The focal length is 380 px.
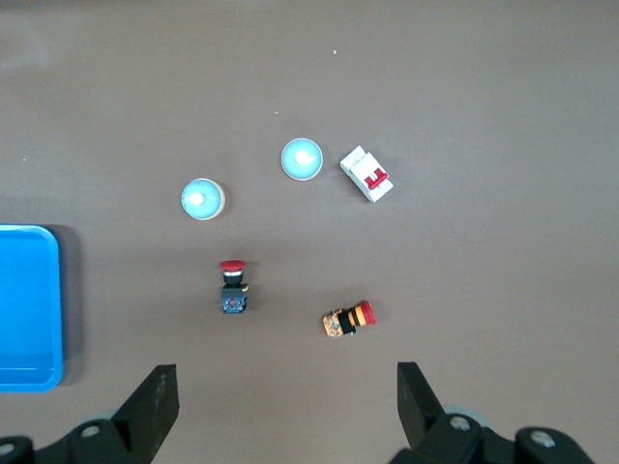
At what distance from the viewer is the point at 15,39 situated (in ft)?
1.874

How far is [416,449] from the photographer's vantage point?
0.294ft

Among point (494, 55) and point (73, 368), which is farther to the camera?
point (73, 368)

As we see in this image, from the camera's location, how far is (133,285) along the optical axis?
0.598 m

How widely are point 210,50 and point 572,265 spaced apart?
2.159 ft

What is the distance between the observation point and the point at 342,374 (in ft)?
1.987

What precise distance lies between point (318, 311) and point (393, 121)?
32.0 cm

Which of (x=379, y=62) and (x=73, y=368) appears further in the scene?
(x=73, y=368)

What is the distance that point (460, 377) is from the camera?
604 mm

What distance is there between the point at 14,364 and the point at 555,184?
914 millimetres

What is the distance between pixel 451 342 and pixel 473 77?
0.416 metres

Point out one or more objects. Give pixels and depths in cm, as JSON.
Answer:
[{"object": "white-and-red breaker", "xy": [368, 174], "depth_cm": 51.8}, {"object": "blue tray", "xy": [27, 308], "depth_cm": 60.0}]

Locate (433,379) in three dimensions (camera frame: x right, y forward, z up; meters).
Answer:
(0.198, 0.605, -0.237)

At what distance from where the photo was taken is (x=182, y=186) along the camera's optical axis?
0.586 m

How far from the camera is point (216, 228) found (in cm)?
59.1

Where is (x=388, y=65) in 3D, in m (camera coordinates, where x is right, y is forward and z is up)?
(0.117, 0.569, 0.257)

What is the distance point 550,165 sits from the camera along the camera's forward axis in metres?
0.577
